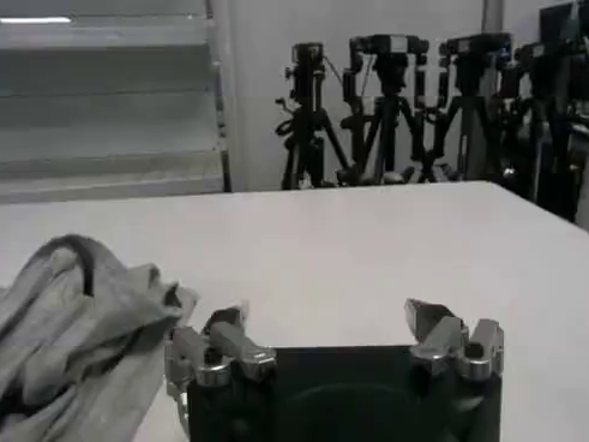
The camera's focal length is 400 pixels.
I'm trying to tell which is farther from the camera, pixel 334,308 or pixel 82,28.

Pixel 82,28.

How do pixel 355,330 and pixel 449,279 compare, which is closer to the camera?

Pixel 355,330.

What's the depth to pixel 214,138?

1395 millimetres.

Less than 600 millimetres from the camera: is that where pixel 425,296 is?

Yes.

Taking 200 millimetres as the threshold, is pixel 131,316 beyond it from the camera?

Yes.

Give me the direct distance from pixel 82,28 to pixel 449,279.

1009 millimetres.

